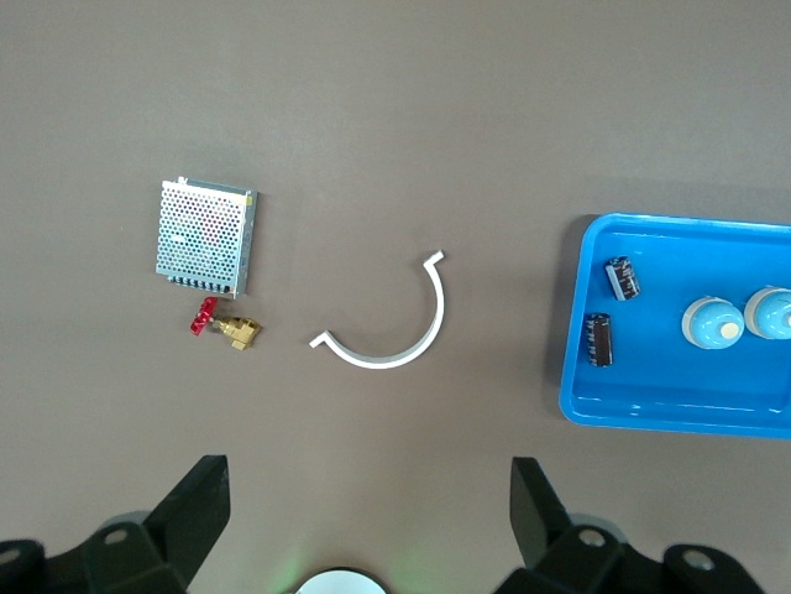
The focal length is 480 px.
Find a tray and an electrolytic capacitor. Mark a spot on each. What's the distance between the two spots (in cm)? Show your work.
Tray: pixel (663, 384), depth: about 61.7 cm
Electrolytic capacitor: pixel (597, 322), depth: about 58.1 cm
Offset in the image plane: about 13.0 cm
Depth offset = 61.7 - 58.1 = 3.6 cm
Straight-line distance = sqrt(offset in the image plane^2 + depth offset^2) = sqrt(13.0^2 + 3.6^2) = 13.5 cm
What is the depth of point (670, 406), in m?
0.617
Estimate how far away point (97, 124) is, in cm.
57.0
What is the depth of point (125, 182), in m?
0.583
